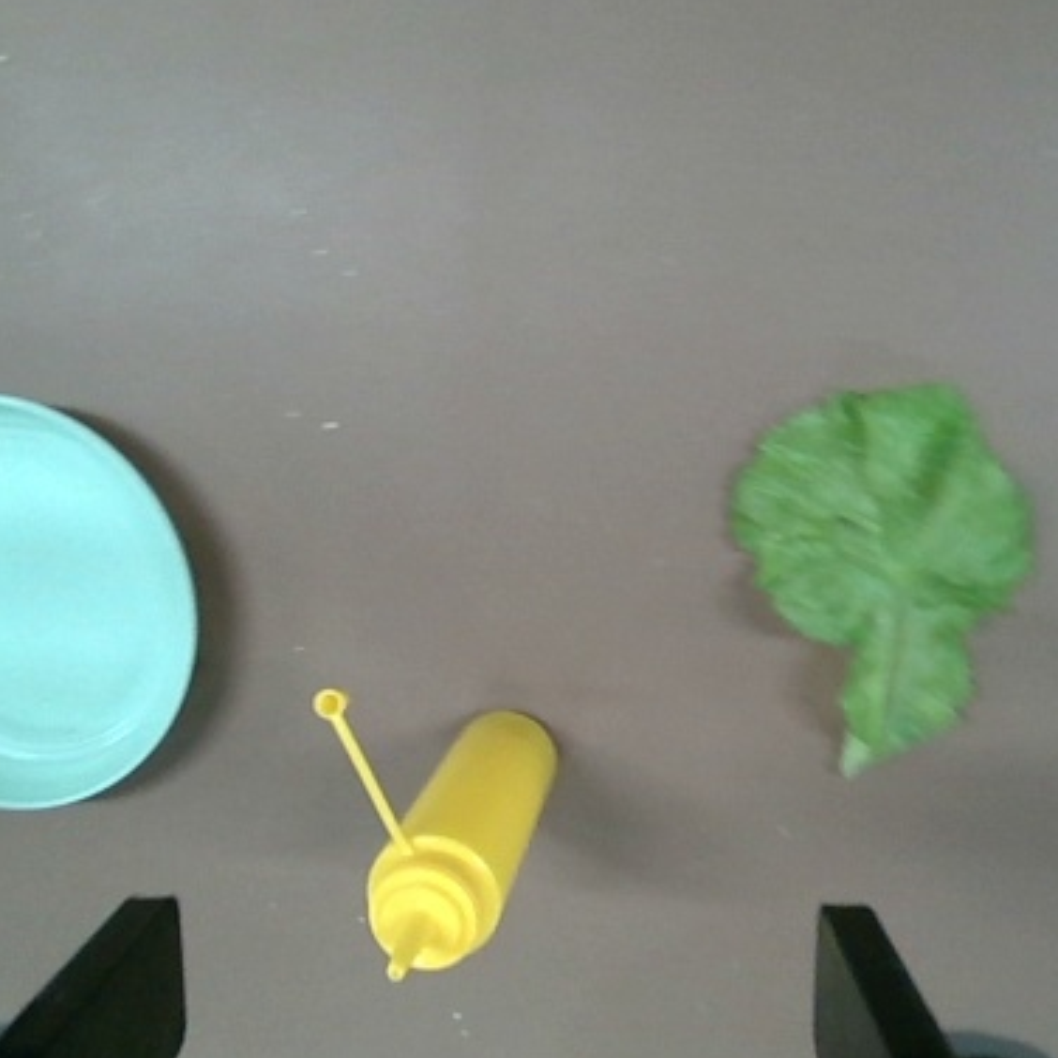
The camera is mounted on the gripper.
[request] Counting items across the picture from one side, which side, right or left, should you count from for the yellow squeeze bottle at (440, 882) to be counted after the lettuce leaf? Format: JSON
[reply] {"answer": "right"}
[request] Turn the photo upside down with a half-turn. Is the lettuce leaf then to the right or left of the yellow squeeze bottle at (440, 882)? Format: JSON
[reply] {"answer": "left"}
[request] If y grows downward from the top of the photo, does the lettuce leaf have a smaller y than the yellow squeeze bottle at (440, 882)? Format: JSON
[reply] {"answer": "yes"}
